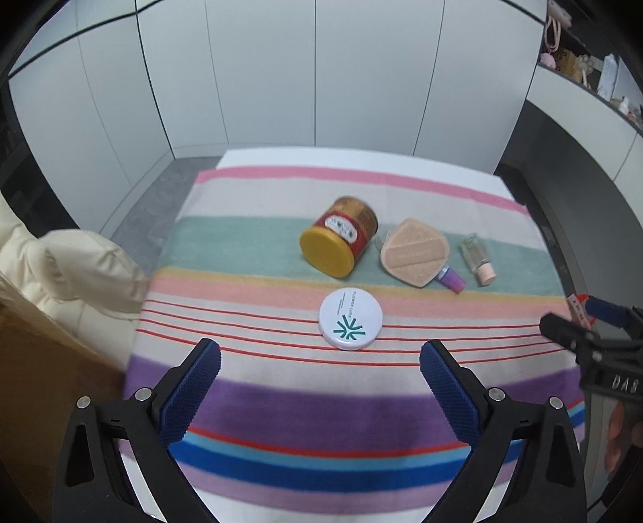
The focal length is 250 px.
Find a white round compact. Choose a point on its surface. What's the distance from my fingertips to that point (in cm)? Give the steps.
Where the fingertips would meet: pixel (319, 336), depth ≈ 13.1 cm
White round compact: pixel (351, 319), depth ≈ 20.8 cm
Ahead = object depth − fingertip depth = 20.8 − 13.1 = 7.7 cm
Right of the fingertips ≈ 2.7 cm
Down from the fingertips ≈ 0.6 cm
Distance = √(ahead² + right² + down²) = √(7.7² + 2.7² + 0.6²) = 8.2 cm
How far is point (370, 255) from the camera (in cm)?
26.5
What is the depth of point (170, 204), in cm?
99.8
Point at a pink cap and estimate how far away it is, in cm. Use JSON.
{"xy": [486, 273], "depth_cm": 23.2}
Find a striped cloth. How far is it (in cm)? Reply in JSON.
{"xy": [305, 405], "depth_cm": 18.2}
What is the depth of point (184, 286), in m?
0.239
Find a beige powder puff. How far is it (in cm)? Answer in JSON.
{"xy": [414, 252], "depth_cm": 22.7}
